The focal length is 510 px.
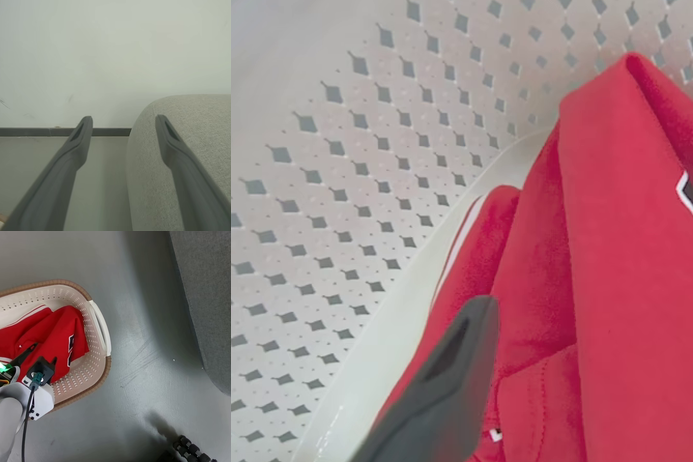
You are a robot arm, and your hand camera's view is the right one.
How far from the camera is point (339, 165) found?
9.20 inches

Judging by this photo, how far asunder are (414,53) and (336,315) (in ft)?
0.44

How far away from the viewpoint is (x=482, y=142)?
0.899 ft

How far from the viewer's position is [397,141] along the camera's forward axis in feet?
0.81

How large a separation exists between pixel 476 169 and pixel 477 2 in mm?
97

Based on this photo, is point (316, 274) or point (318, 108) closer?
point (318, 108)

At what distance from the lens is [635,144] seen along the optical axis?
6.63 inches

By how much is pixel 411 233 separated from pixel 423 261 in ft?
0.07

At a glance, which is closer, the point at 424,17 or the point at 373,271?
the point at 424,17

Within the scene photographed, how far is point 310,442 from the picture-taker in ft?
0.95

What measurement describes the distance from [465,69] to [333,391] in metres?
0.18

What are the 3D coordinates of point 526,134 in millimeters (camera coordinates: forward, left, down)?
(271, -34, -51)

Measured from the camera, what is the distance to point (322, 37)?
0.19 m

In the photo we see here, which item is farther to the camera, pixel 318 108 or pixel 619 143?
pixel 318 108

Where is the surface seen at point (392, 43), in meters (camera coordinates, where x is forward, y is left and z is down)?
(0.211, 0.024, -0.071)

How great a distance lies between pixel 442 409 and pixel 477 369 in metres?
0.01

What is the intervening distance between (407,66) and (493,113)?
2.07 inches

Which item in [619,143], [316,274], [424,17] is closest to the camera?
[619,143]

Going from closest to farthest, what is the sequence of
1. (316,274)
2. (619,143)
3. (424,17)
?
(619,143) → (424,17) → (316,274)

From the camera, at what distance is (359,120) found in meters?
0.23

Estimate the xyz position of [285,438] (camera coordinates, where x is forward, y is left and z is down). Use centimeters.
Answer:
(27.7, 8.7, 10.6)

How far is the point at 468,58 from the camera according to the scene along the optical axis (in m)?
0.23

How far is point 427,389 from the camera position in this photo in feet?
0.28
